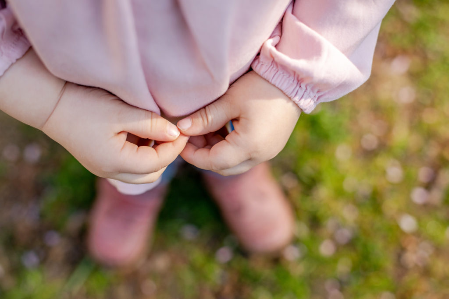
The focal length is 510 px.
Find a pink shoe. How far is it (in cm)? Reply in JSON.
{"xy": [254, 208], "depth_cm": 52.6}
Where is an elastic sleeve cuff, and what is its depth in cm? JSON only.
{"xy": [286, 84], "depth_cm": 33.1}
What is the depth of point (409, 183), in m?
0.57
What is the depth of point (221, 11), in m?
0.28
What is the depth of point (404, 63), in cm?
61.2
